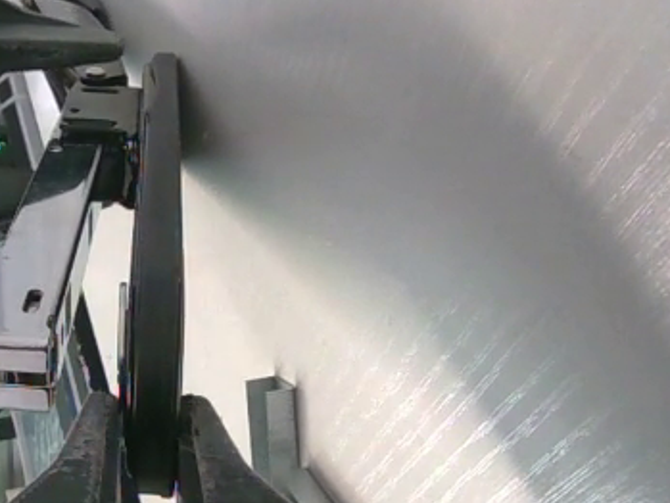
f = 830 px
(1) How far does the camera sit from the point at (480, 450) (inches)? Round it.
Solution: It's 5 in away.
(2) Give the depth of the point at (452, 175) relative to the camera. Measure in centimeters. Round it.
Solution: I'd estimate 14 cm.
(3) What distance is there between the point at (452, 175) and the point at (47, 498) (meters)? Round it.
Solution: 0.08 m
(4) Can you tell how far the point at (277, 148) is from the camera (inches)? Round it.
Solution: It's about 8 in away.
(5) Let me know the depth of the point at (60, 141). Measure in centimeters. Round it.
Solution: About 20 cm from the camera.
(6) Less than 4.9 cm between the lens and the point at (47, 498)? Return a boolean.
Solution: False
